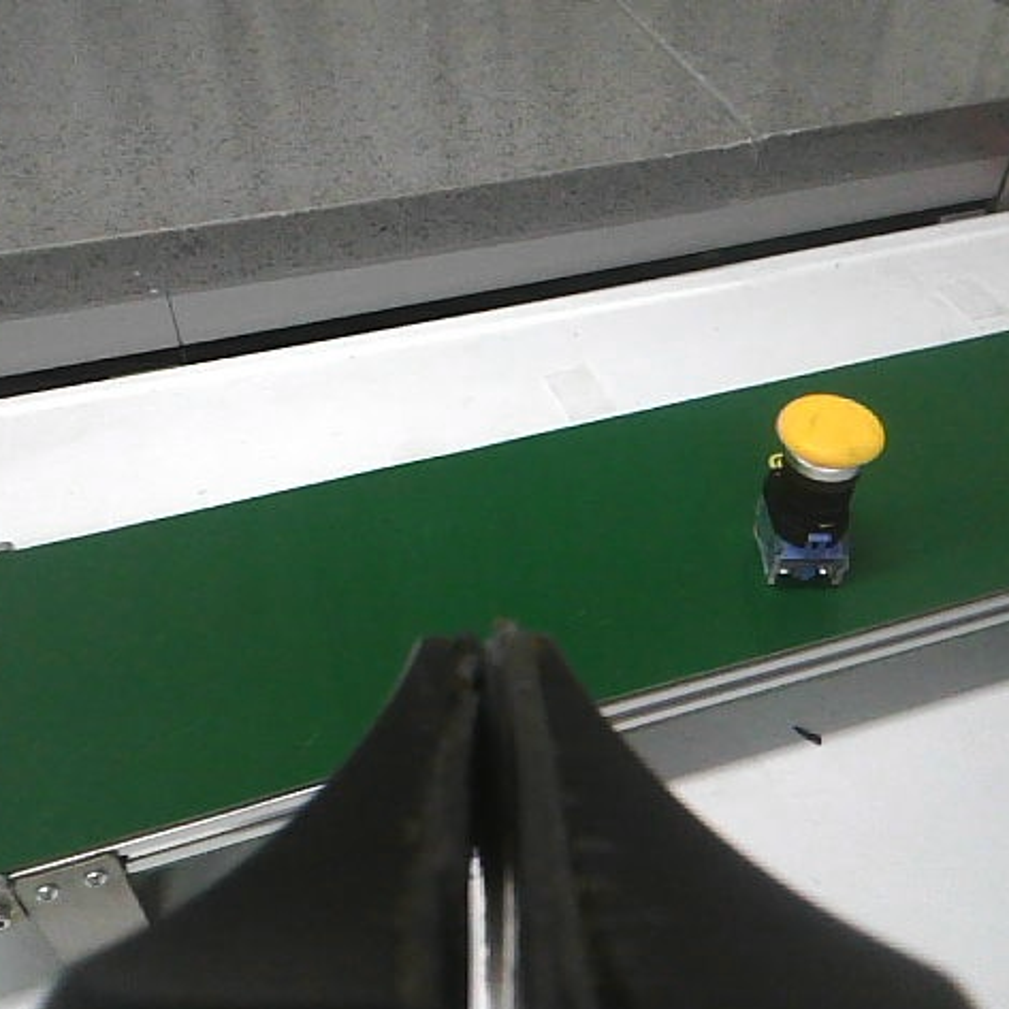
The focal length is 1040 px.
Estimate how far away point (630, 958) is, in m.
0.061
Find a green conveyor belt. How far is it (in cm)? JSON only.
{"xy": [18, 709], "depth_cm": 39.1}
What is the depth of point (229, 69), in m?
0.736
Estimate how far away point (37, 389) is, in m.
0.636
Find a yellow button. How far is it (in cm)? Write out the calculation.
Location: (828, 431)
Opposite edges: (777, 431), (884, 431)
Span in the image = 884 - 777 = 107 px
True span: about 3.8 cm
Depth = focal length * true span / span in the image = 1040 * 3.8 / 107 = 36.9 cm
